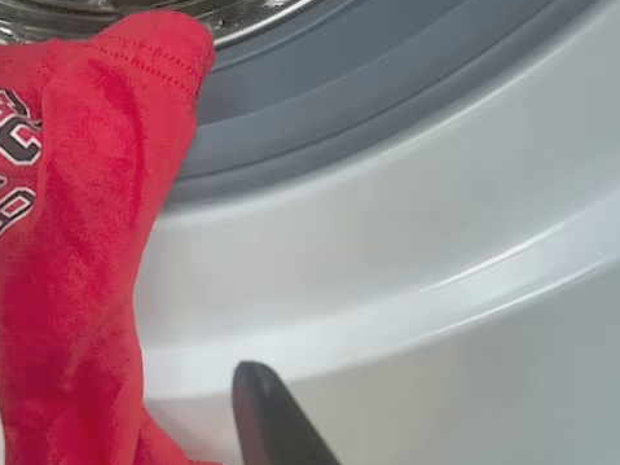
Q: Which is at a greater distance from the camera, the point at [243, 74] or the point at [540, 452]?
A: The point at [540, 452].
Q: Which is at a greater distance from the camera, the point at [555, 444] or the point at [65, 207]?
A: The point at [555, 444].
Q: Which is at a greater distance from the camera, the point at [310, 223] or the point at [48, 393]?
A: The point at [310, 223].
